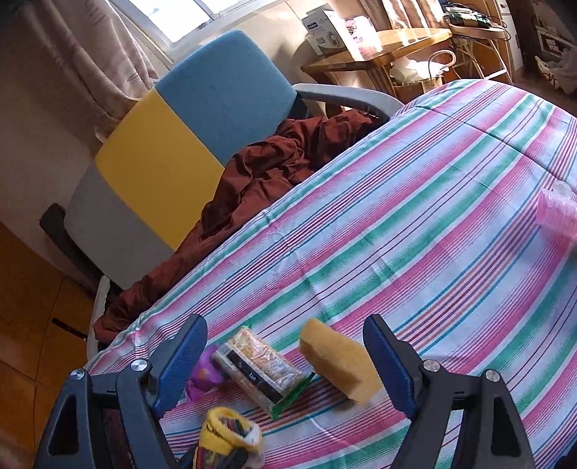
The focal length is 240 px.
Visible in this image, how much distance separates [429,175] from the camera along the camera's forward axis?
9.71 inches

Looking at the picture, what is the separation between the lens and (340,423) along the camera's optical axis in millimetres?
146

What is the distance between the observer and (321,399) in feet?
0.552

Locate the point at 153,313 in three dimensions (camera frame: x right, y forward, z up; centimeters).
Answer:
(-25.4, 37.6, -14.4)

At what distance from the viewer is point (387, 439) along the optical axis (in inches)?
4.66

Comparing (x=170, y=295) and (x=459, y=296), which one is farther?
(x=170, y=295)

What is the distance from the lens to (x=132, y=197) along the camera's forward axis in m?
0.760

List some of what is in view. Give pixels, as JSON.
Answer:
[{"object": "pink hair roller", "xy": [561, 212]}]

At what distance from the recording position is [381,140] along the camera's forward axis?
0.330 metres

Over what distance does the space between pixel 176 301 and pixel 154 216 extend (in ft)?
1.926

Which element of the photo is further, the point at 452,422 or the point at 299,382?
the point at 299,382

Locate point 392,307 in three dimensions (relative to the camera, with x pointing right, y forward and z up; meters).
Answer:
(0.093, 0.190, -0.063)

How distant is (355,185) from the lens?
30.2 cm

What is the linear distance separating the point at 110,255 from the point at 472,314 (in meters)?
1.161

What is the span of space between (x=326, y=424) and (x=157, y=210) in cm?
88.2

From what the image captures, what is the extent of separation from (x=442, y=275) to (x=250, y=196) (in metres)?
0.377

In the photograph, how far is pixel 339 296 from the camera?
22.5 centimetres

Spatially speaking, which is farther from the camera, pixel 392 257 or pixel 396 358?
pixel 392 257
